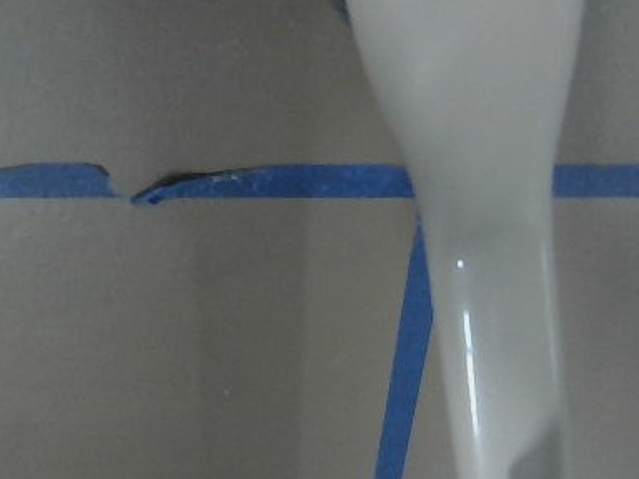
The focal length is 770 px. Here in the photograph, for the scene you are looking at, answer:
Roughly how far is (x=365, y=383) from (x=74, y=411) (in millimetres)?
91

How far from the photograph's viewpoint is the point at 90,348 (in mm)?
223

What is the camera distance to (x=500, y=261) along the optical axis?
0.145 metres

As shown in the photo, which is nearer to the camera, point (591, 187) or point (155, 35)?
point (155, 35)

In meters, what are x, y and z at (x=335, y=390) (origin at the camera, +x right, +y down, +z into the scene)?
(0.005, 0.047, 0.242)

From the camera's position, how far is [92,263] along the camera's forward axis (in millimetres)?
206

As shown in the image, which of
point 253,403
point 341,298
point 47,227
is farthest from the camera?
point 253,403

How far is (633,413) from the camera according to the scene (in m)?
0.259

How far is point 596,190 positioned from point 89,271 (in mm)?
137

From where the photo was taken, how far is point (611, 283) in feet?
0.738

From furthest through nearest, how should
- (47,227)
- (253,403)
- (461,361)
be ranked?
(253,403) → (47,227) → (461,361)

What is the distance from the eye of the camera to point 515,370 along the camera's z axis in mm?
149

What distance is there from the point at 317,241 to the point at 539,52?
0.310ft

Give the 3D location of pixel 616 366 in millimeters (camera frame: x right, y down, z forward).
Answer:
(94, 40, 245)

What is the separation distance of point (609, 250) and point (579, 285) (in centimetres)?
1.3

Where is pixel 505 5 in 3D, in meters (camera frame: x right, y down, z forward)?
(0.029, -0.036, 0.121)

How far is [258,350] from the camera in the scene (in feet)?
0.751

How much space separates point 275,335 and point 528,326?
0.095 meters

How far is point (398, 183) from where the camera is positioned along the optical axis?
0.199 m

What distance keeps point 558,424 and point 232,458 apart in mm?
133

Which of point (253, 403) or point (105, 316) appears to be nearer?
point (105, 316)

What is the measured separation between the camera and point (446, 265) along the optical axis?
0.485ft
